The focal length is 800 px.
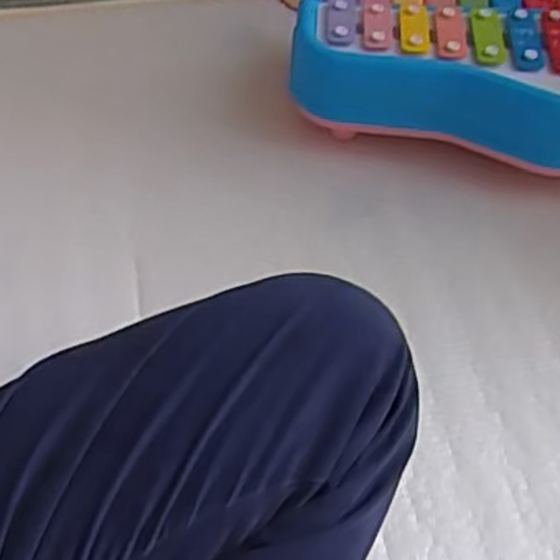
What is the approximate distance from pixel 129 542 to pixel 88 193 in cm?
56.6

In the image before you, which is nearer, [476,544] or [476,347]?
[476,544]

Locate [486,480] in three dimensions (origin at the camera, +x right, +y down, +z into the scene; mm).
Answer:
(143, 138, 552)

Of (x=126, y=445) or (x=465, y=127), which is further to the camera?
(x=465, y=127)

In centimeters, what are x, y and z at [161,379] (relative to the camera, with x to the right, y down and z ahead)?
(-5.6, 4.7, 38.3)

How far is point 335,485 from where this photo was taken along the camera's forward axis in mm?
370

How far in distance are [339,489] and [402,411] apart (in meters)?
0.060

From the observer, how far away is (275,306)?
41.7 centimetres

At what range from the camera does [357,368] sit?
1.283 feet

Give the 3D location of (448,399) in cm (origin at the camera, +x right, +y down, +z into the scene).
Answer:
(12.6, 8.9, 59.6)

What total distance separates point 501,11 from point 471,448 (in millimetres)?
425

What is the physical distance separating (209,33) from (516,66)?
1.141 ft

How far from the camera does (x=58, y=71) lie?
85.6 centimetres

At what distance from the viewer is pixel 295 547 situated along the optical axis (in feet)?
1.190

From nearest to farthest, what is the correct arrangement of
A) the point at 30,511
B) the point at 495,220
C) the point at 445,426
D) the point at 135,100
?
the point at 30,511 < the point at 445,426 < the point at 495,220 < the point at 135,100

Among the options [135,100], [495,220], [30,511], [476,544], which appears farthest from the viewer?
[135,100]

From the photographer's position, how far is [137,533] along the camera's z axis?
352 millimetres

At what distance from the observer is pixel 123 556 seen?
0.350 meters

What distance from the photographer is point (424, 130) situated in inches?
28.64

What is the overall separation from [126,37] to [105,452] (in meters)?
0.607

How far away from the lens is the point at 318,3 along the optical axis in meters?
0.763

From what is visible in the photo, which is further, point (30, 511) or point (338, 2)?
point (338, 2)

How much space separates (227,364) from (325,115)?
0.414m
